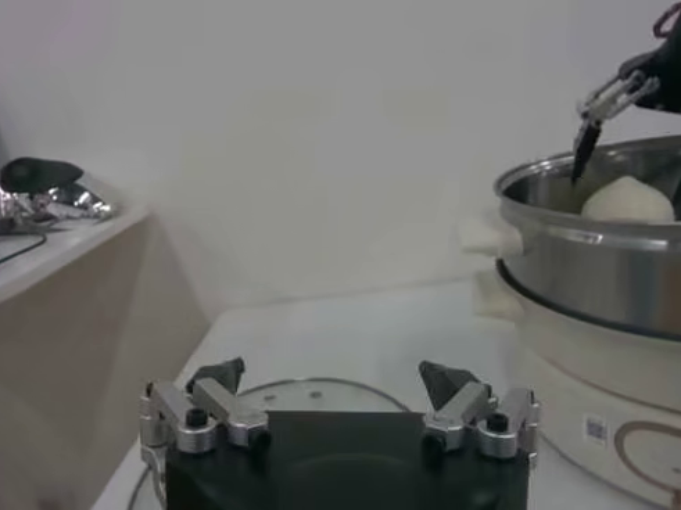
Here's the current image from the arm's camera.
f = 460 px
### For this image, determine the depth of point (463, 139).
694 millimetres

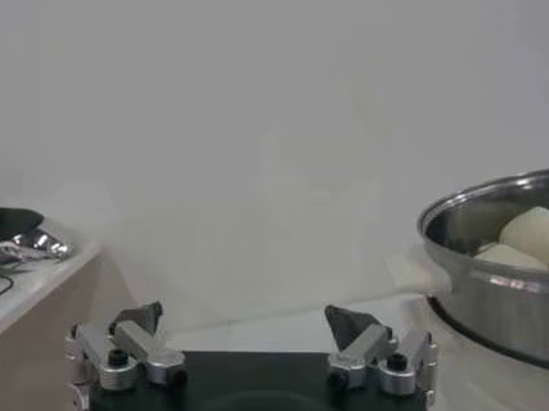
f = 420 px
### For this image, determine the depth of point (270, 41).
680 millimetres

